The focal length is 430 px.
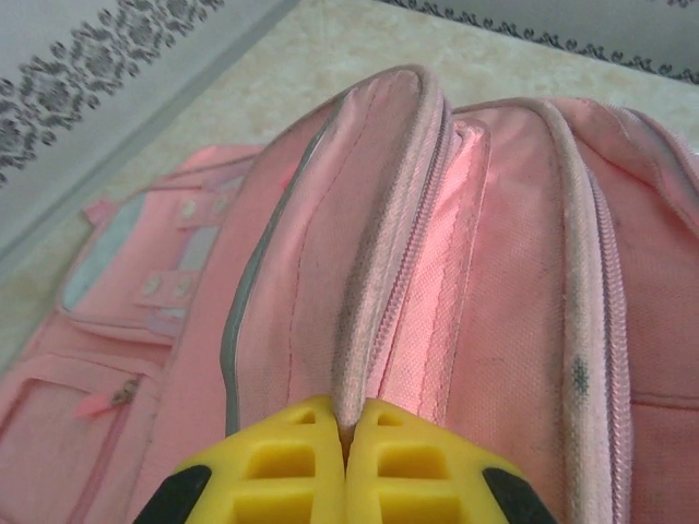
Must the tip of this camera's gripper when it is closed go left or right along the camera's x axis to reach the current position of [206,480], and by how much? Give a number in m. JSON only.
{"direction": "left", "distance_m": 0.020}

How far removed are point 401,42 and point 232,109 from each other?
0.772 feet

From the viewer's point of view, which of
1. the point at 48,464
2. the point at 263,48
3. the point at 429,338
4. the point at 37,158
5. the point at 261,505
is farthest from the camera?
the point at 263,48

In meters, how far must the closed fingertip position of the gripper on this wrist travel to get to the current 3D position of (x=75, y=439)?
0.298

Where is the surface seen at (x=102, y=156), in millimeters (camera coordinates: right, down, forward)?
(-261, -119, 464)

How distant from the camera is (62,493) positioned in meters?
0.284

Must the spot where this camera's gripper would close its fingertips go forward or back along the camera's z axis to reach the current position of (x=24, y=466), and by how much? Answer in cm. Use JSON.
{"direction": "forward", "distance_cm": 20.1}

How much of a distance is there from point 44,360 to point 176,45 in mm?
375

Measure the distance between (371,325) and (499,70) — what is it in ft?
1.720

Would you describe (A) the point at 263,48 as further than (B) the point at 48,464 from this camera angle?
Yes

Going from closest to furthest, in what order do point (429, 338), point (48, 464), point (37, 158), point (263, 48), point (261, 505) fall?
point (261, 505) < point (429, 338) < point (48, 464) < point (37, 158) < point (263, 48)

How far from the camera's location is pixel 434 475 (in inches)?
2.77

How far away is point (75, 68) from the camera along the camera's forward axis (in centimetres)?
41.0

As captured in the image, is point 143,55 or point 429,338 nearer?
point 429,338

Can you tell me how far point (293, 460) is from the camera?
7.3cm

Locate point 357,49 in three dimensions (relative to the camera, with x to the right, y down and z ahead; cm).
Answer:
(1.9, -27.3, 54.1)

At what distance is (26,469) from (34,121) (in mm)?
301

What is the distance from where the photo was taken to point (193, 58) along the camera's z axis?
1.734 feet

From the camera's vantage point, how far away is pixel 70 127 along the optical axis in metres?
0.428

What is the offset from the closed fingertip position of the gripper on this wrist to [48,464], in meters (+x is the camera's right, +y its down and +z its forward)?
(-0.206, 0.104, 0.202)

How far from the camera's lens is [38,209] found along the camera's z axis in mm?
426

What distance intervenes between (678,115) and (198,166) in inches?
20.25

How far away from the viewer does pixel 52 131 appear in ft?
1.358

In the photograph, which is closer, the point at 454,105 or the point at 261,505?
the point at 261,505

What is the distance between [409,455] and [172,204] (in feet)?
1.258

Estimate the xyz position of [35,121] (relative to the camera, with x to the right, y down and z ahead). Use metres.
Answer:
(-0.286, -0.134, 0.396)

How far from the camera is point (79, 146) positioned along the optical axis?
1.453 feet
